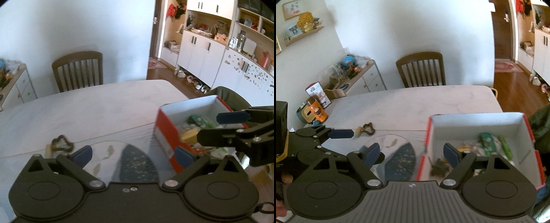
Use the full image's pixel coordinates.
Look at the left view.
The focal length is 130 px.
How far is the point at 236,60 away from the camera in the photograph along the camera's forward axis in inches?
49.52

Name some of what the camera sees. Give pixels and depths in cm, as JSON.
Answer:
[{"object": "pale tag", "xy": [48, 151], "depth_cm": 30.2}, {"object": "red box", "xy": [163, 130], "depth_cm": 34.1}]

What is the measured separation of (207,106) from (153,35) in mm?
2899

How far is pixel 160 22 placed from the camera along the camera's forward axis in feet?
7.678

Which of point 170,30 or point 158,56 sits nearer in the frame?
point 170,30

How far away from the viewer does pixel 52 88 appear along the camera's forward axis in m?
1.081

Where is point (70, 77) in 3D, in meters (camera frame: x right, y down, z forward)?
(-0.579, -0.360, 1.014)

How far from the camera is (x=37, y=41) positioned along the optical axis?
711 millimetres

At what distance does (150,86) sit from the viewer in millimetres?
616

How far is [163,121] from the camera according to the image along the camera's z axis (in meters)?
0.329

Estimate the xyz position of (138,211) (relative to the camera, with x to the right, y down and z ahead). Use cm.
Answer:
(0.1, 3.8, 4.1)

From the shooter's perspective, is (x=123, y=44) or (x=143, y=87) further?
(x=123, y=44)

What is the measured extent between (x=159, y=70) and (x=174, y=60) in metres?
0.411

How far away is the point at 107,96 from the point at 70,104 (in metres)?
0.161

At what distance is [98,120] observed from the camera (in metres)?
0.436

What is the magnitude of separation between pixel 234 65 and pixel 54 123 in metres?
2.110

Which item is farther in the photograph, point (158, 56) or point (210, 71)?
point (158, 56)

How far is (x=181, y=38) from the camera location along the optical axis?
208.5 cm
